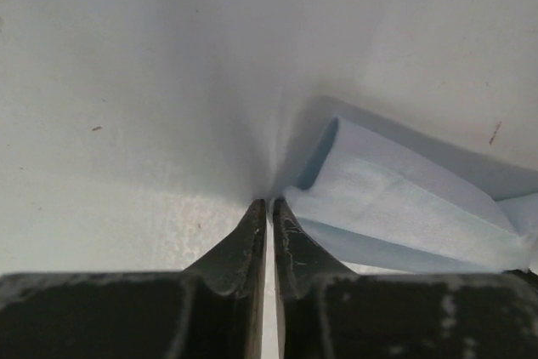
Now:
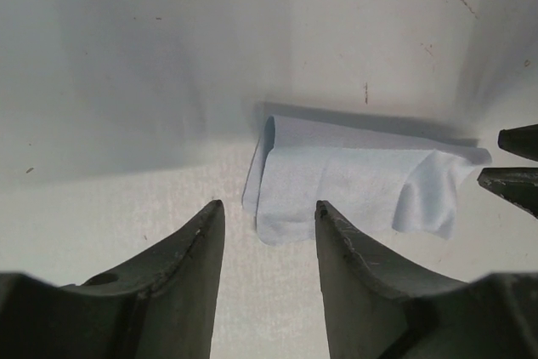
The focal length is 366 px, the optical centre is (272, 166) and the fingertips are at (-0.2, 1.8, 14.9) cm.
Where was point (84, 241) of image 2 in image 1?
[134, 214]
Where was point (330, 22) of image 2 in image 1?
[492, 41]
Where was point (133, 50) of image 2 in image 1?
[251, 18]
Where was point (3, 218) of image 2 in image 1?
[57, 171]
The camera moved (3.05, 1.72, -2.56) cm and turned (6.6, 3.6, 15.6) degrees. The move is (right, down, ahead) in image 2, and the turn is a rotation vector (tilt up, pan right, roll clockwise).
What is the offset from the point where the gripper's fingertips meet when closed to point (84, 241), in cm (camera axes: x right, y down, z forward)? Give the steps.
Match in image 1: (134, 214)
Lens distortion: small
Without the rotation = (134, 214) rotated by (-6.6, -3.6, -15.6) degrees = (128, 300)
Shift in y = 300 − 241 = 59 px
Pixels from centre = 300 − 166 = 134 px
Depth = (focal length × move down − pixels from centre × move ahead) ÷ shift = (366 × 1.72 − 134 × (-2.56)) ÷ 59 = (629.52 − (-343.04)) ÷ 59 = 972.56 ÷ 59 = 16.5 cm
Right of the camera = (x − centre x) × depth ÷ focal length = (84 − 272) × 16.5 ÷ 366 = -8.5 cm
Down from the camera = (y − centre y) × depth ÷ focal length = (241 − 166) × 16.5 ÷ 366 = 3.4 cm
From the fingertips = (right, down, depth) − fingertips = (-8.5, 3.4, 16.5) − (-0.2, 1.8, 14.9) = (-8.3, 1.6, 1.6) cm
If I closed now, would that point be between the fingertips? no
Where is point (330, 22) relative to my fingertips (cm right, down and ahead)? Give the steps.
Match in image 1: (492, 41)
Lens distortion: small
Without the rotation = (492, 41) rotated by (-6.6, -3.6, -15.6) degrees = (422, 42)
Shift in x = 422 − 330 = 92 px
Pixels from centre = 422 − 272 = 150 px
Depth = (focal length × move right − pixels from centre × move ahead) ÷ shift = (366 × 3.05 − 150 × (-2.56)) ÷ 92 = (1116.3 − (-384)) ÷ 92 = 1500.3 ÷ 92 = 16.3 cm
Right of the camera = (x − centre x) × depth ÷ focal length = (330 − 272) × 16.3 ÷ 366 = 2.6 cm
Down from the camera = (y − centre y) × depth ÷ focal length = (22 − 166) × 16.3 ÷ 366 = -6.4 cm
From the fingertips = (right, down, depth) − fingertips = (2.6, -6.4, 16.3) − (-0.2, 1.8, 14.9) = (2.8, -8.2, 1.4) cm
If I closed now, would that point be between the fingertips? no
